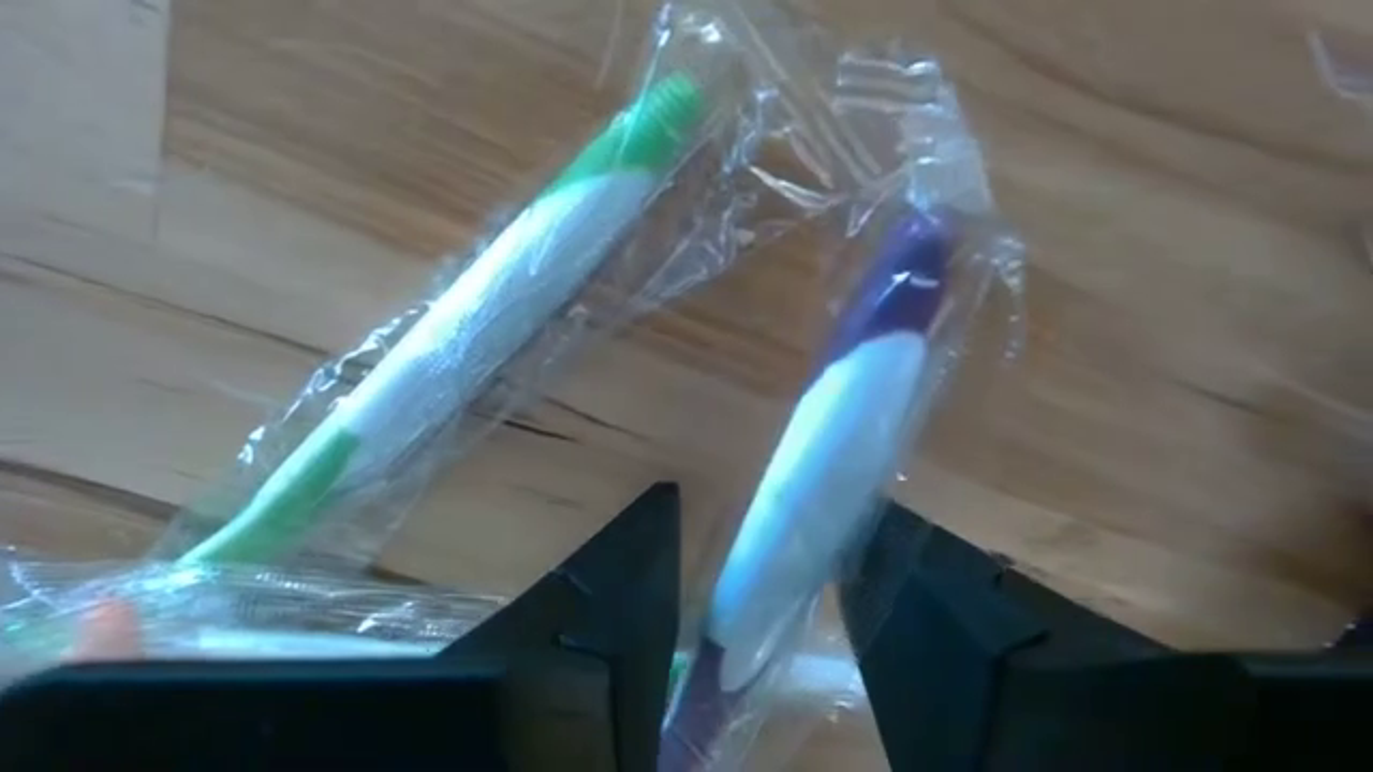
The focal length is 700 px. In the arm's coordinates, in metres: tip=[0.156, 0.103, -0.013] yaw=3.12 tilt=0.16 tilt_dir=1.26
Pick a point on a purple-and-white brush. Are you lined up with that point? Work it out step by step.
Purple-and-white brush: at (827, 459)
Spot straight below the gripper: (768, 503)
Error right in the image ≈ 0.007 m
Error up in the image ≈ 0.017 m
Image right, in the arm's axes = (cos(yaw), sin(yaw)) = (cos(3.12), sin(3.12)) = (-1.000, 0.022)
Image up, in the arm's axes = (-sin(yaw), cos(yaw)) = (-0.022, -1.000)
Move = error right × image right + error up × image up = 0.007 × (-1.000, 0.022) + 0.017 × (-0.022, -1.000) = (-0.007, -0.017) m
Target = tip + move = (0.156, 0.103) + (-0.007, -0.017) = (0.149, 0.086) m
Length of the move = √((-0.007)² + (-0.017)²) = 0.018 m
Lined up (within 0.02 m)? 0.018 < 0.02, so yes
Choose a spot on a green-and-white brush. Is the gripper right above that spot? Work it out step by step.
Green-and-white brush: at (462, 322)
Spot straight below the gripper: (768, 503)
Error right in the image ≈ -0.041 m
Error up in the image ≈ 0.032 m
Image right, in the arm's axes = (cos(yaw), sin(yaw)) = (cos(3.12), sin(3.12)) = (-1.000, 0.022)
Image up, in the arm's axes = (-sin(yaw), cos(yaw)) = (-0.022, -1.000)
Move = error right × image right + error up × image up = -0.041 × (-1.000, 0.022) + 0.032 × (-0.022, -1.000) = (0.040, -0.033) m
Target = tip + move = (0.156, 0.103) + (0.040, -0.033) = (0.196, 0.070) m
Length of the move = √(0.040² + (-0.033)²) = 0.052 m
Lined up (within 0.02 m)? 0.052 ≥ 0.02, so no
